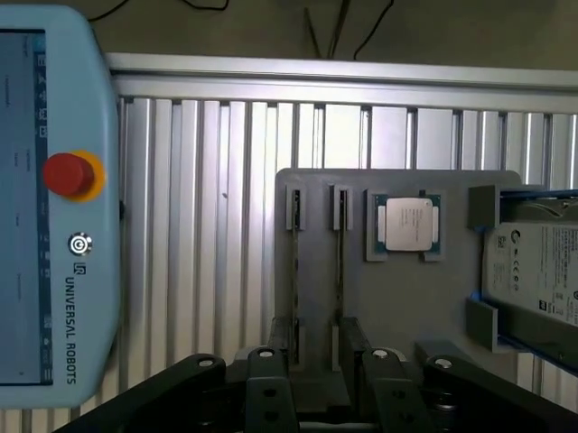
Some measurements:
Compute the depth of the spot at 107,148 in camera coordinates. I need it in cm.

25.7 cm

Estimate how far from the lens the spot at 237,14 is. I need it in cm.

114.1 cm

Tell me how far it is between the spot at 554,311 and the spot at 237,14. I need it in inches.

47.9 in

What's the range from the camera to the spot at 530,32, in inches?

44.8 in

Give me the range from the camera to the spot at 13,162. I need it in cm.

25.8 cm

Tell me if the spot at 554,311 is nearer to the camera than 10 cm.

No

